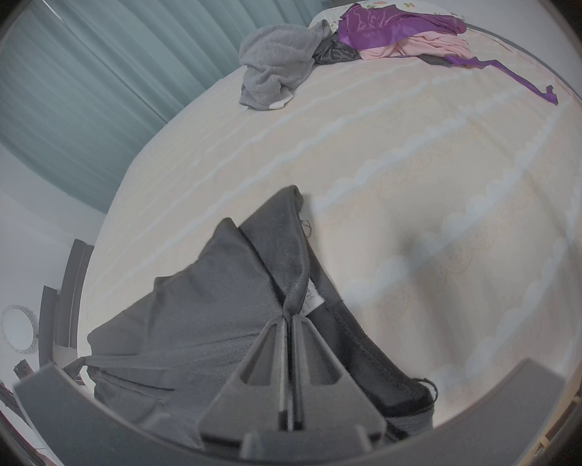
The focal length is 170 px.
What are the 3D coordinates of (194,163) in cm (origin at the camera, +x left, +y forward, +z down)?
(18.2, 28.3, -13.0)

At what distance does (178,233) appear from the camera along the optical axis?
21.3cm

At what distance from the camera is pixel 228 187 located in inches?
8.00

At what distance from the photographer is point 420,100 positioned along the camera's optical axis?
14.0 centimetres

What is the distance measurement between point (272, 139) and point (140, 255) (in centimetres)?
29.9

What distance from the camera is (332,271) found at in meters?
0.116

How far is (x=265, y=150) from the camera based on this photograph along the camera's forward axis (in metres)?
0.203

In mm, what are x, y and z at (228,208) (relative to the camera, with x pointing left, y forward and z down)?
(71, 187, -28)

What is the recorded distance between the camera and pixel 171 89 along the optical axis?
2.812 feet

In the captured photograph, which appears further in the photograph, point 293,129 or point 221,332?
point 293,129

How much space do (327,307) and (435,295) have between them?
6.8cm

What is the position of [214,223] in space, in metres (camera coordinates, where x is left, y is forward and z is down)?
(0.087, 0.186, -0.010)

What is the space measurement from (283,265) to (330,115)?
189 mm

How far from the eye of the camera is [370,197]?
125 mm

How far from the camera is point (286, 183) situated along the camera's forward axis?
0.541ft

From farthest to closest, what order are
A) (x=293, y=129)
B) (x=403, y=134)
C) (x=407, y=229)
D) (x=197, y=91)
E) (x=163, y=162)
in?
(x=197, y=91), (x=163, y=162), (x=293, y=129), (x=403, y=134), (x=407, y=229)

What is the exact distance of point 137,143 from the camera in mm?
1101

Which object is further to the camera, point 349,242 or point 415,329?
point 349,242

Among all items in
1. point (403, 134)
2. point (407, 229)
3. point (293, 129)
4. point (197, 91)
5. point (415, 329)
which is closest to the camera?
point (415, 329)

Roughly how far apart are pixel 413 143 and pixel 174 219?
0.317 metres

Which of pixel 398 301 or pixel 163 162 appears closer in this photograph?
pixel 398 301

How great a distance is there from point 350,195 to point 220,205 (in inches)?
5.81

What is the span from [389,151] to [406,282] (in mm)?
110
